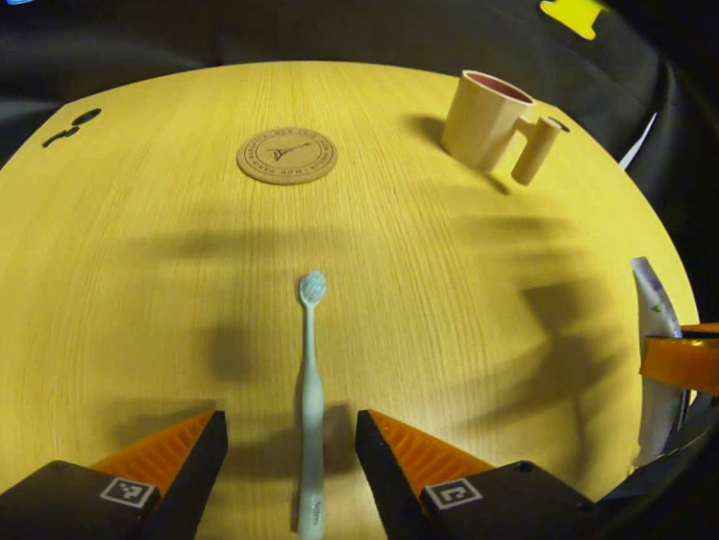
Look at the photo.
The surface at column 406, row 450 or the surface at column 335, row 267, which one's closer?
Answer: surface at column 406, row 450
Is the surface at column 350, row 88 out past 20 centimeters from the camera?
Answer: Yes
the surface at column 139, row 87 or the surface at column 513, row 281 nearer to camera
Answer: surface at column 513, row 281
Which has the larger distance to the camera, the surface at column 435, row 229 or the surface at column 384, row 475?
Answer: surface at column 435, row 229
